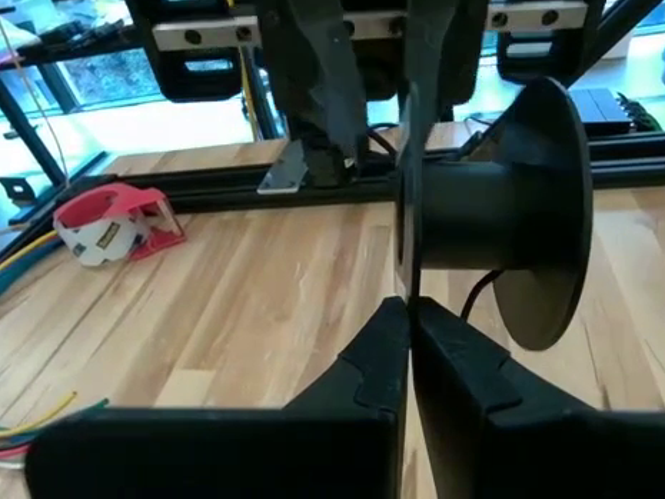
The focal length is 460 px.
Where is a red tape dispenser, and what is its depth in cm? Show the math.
Position in the image: (115, 225)
Opposite edges: (68, 244), (168, 202)
Size in pixels = √((168 - 68)² + (244 - 202)²) = 108 px
Real size ≈ 11.7 cm
Distance from the camera = focal length × real size / size in pixels = 460 × 11.7 / 108 = 49.8 cm
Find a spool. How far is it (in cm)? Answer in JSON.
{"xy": [495, 213], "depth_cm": 12.2}
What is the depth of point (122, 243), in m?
0.507
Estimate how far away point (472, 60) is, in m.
0.182
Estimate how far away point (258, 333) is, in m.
0.394
